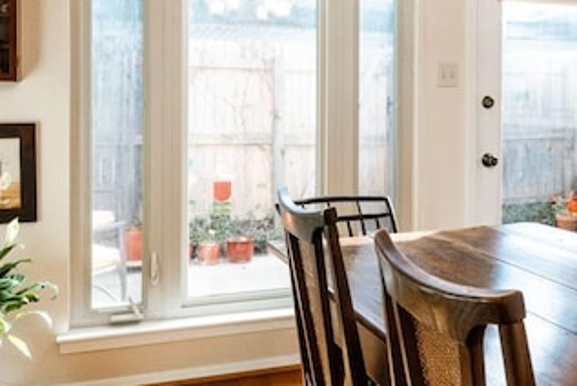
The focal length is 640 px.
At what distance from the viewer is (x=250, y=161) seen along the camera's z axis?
2795 mm

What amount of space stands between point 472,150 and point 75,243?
1.77 meters

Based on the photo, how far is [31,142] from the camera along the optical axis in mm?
2453

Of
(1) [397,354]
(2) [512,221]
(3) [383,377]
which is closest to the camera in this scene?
(1) [397,354]

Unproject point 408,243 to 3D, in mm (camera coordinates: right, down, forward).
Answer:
(359, 145, 1920)

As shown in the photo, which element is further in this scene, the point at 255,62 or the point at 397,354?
the point at 255,62

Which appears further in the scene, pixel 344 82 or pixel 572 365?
pixel 344 82

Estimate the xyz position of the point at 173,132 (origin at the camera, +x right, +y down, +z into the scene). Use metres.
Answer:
(-0.46, -0.25, 2.65)

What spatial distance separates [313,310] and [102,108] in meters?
1.52

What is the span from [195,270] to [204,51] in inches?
36.3

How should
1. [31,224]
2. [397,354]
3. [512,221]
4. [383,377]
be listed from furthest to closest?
[512,221], [31,224], [383,377], [397,354]

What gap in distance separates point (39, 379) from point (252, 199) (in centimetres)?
105

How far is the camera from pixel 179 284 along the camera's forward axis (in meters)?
2.76

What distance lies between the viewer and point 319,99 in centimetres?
280

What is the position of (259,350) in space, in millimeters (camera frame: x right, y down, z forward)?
(-115, 651, 2811)

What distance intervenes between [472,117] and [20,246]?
1.98 metres

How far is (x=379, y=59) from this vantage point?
2842 mm

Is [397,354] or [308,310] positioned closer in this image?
[397,354]

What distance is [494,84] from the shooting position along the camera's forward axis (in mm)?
2990

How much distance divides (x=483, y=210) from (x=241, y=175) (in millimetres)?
1171

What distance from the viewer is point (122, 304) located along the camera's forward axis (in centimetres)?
271

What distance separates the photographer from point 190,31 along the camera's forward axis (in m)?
2.63

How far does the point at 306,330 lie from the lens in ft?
5.00
